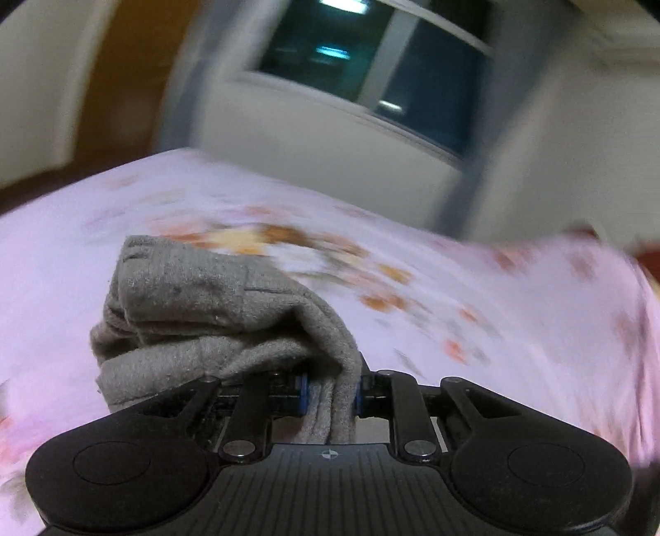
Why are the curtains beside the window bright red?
The curtains beside the window aren't red; they are a greyish blue.

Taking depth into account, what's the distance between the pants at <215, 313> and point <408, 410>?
Just about 0.07 m.

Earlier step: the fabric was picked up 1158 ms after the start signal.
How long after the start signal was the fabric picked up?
1158 ms

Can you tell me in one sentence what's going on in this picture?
A black gripper is holding a folded piece of grey fabric in front of a pale pink floral cloth, with a window and curtains in the background.

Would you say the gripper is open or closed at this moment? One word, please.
Closed

